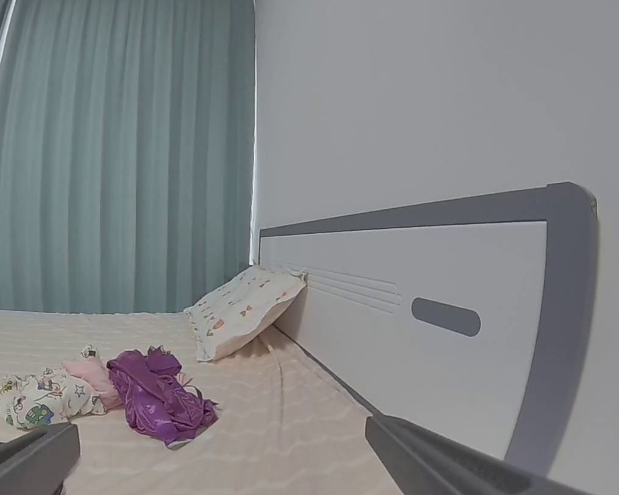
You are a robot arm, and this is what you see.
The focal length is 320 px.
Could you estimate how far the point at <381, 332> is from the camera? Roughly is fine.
approx. 0.68 m
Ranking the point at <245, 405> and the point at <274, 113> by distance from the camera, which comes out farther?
the point at <274, 113>
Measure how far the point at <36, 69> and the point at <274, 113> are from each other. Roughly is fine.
approx. 1.59 m
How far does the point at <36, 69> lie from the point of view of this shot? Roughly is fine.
approx. 1.38 m
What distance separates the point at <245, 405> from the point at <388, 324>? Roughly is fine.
approx. 0.36 m
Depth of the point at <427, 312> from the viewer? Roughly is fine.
approx. 0.56 m
